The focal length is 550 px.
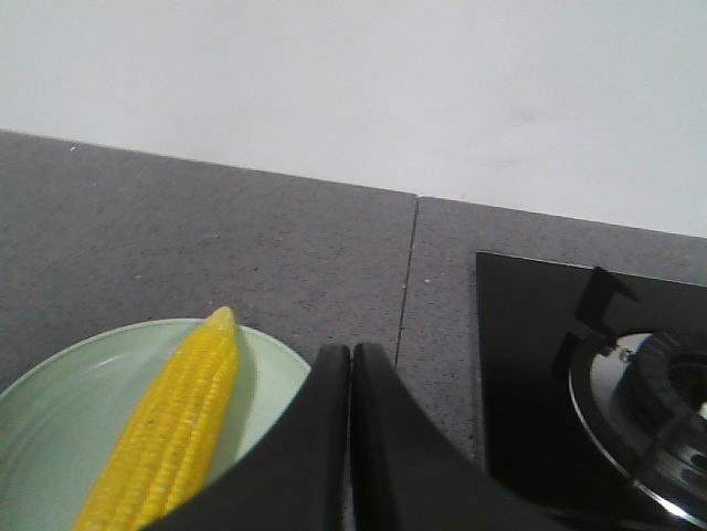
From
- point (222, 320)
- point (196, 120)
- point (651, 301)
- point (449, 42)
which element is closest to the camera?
point (222, 320)

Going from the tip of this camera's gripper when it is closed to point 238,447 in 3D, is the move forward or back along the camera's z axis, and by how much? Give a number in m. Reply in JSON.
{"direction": "forward", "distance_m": 0.198}

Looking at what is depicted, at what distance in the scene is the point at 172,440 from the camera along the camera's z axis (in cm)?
26.8

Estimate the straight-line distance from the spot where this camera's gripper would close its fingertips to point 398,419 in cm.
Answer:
3.6

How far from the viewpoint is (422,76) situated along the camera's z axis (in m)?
0.530

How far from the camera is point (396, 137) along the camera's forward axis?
1.866ft

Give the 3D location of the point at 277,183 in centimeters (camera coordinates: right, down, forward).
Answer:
(-8.4, -7.1, 59.2)

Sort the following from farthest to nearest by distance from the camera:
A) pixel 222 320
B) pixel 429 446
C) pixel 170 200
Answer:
pixel 170 200 → pixel 222 320 → pixel 429 446

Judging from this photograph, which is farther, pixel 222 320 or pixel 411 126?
pixel 411 126

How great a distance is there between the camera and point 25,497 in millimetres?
284

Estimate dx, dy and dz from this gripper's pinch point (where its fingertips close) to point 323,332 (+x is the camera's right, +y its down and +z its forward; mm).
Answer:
(-24, 33, 292)

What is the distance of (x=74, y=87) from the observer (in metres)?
0.598

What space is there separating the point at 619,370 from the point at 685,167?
10.17 inches

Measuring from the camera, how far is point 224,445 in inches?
12.53

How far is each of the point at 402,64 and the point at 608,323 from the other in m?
0.296

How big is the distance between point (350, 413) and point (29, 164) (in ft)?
1.972

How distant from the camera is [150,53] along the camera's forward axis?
563 mm

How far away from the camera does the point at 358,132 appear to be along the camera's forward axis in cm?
57.2

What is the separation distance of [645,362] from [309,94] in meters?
0.384

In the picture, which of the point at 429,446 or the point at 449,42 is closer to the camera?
the point at 429,446

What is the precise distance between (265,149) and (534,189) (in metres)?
0.290

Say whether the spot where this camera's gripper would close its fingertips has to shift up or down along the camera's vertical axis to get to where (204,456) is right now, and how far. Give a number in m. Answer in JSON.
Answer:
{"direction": "down", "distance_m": 0.074}

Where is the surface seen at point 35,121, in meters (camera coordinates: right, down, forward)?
(-0.363, -0.146, 0.628)

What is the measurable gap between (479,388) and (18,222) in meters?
0.421

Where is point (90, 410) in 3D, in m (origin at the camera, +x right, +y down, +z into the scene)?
(-0.158, 0.097, 0.330)

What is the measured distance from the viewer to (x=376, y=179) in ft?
1.965

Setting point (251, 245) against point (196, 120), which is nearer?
point (251, 245)
